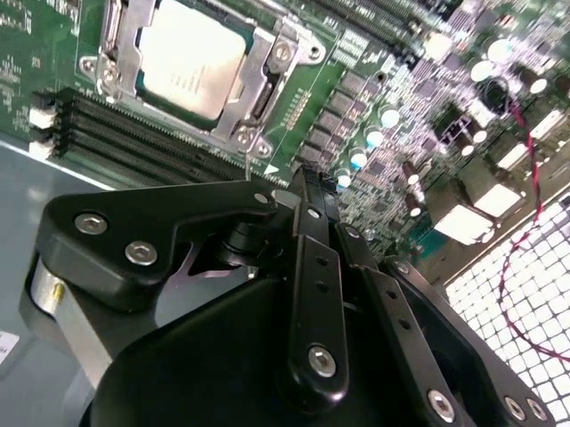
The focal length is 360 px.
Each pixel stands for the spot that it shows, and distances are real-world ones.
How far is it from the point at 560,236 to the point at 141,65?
19.4cm

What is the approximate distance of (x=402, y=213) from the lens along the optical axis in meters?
0.207

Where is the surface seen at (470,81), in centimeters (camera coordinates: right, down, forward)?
(8.4, -5.9, 15.8)

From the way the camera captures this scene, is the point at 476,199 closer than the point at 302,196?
No

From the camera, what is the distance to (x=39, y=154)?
0.184 meters

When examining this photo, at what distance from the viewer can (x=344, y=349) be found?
0.067 meters

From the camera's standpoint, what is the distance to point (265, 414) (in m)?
0.057

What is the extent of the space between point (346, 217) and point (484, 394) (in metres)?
0.139

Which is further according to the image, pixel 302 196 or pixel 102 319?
pixel 302 196

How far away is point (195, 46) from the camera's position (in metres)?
0.153

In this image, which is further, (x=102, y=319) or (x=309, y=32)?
(x=309, y=32)

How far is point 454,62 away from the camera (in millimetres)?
153

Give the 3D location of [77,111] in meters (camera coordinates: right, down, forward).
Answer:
(-0.107, -0.052, 0.182)

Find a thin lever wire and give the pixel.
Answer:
(247, 163)

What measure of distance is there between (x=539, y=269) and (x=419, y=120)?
0.083m

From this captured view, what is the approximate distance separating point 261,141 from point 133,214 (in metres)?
0.116

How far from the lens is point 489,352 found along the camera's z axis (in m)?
0.092

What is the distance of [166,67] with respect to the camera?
0.160 metres

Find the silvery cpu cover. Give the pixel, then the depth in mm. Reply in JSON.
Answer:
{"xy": [261, 82], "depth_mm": 162}
